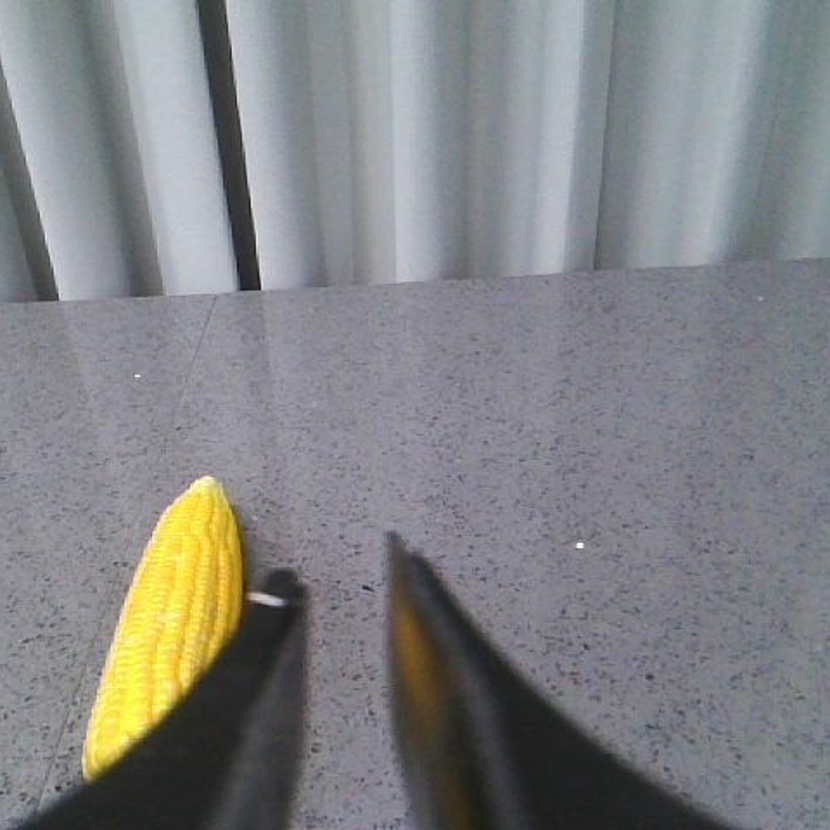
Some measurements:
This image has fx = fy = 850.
### If I wanted my jaws lined up with the corn, how far would I slide sideways, in millimeters?
left 63 mm

### If the end effector travels 120 mm straight along where it's pointed, does it stop short of the corn?
yes

